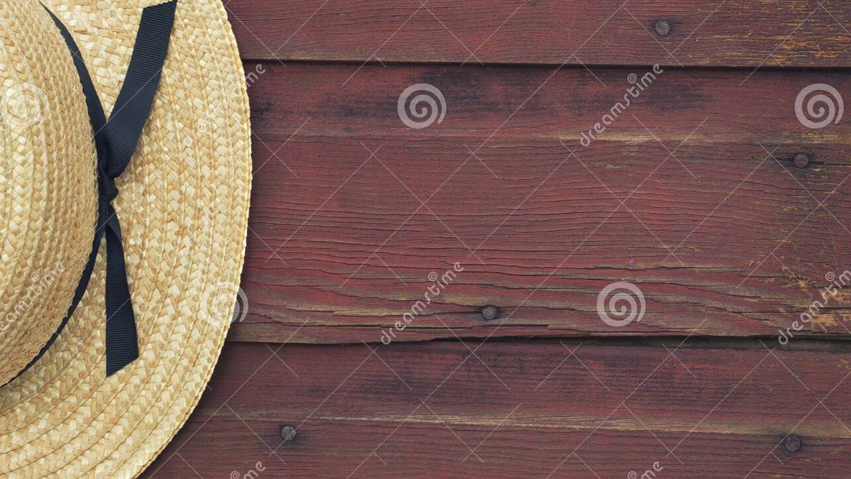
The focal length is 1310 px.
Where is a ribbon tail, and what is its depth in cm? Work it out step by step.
Pixel: (139, 87)
Edges: (111, 176), (171, 0)
Apparent size = √((171 - 111)² + (176 - 0)²) = 186 px
Actual size ≈ 9.1 cm
Distance from the camera = focal length · actual size / apparent size = 1310 · 9.1 / 186 = 64.1 cm
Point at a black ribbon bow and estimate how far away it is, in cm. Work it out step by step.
Pixel: (112, 165)
Edges: (106, 372), (144, 10)
Apparent size = √((144 - 106)² + (372 - 10)²) = 364 px
Actual size ≈ 17.8 cm
Distance from the camera = focal length · actual size / apparent size = 1310 · 17.8 / 364 = 64.1 cm
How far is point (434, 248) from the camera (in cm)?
67.0
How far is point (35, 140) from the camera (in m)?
0.582
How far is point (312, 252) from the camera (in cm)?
67.5
